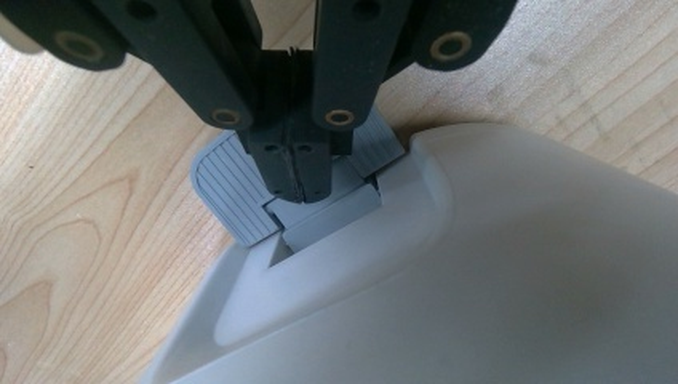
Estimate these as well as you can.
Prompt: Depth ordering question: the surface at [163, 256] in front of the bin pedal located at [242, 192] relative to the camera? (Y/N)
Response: N

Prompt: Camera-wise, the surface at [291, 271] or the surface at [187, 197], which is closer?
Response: the surface at [291, 271]

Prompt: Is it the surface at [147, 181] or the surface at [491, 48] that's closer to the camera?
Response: the surface at [491, 48]

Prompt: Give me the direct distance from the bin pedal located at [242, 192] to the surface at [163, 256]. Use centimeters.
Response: 7.0 cm

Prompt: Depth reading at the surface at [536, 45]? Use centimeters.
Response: 10.9 cm

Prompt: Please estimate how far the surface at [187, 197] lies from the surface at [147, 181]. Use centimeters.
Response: 1.6 cm

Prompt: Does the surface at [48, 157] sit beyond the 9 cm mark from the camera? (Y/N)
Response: Y

